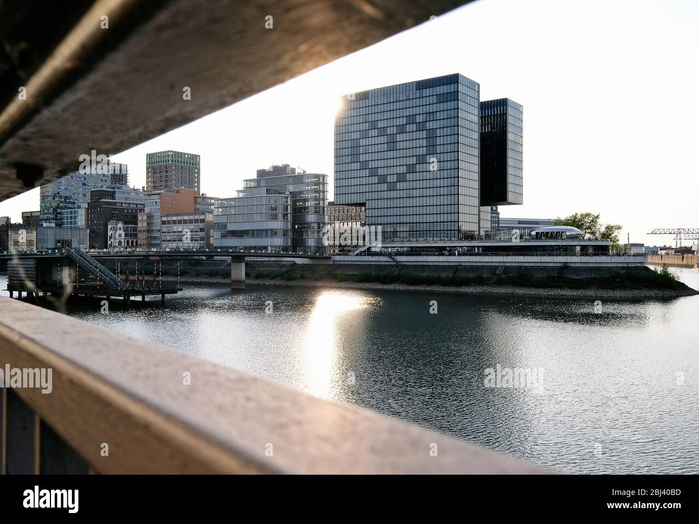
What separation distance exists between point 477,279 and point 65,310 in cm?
5341

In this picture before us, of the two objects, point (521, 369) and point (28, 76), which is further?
point (521, 369)

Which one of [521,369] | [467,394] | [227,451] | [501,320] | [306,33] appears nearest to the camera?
[227,451]

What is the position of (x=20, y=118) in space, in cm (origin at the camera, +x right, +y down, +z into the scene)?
(-220, -96, 354)

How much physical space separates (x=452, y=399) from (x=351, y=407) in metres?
22.4

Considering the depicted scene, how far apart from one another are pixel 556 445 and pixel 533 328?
2518 cm

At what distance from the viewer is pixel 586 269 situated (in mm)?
73280

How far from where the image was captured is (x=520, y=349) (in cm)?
3314

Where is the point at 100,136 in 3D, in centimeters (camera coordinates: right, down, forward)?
(-179, -90, 380)

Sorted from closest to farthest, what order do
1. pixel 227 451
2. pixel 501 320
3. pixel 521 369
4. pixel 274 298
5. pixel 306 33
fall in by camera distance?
pixel 227 451 < pixel 306 33 < pixel 521 369 < pixel 501 320 < pixel 274 298

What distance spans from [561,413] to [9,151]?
2130 cm

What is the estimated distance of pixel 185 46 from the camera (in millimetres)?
2248

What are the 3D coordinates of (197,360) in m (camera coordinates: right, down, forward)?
(-0.48, 0.31, 1.66)

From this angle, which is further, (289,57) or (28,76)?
(28,76)

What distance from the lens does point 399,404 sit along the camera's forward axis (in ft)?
71.2

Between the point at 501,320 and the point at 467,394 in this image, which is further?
the point at 501,320

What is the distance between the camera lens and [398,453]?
1.02 metres

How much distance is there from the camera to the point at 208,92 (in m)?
2.79

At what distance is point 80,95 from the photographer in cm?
296

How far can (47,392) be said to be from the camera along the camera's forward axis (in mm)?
1860

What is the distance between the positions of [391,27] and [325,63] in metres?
0.50

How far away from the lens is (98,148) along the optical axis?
4.19 metres
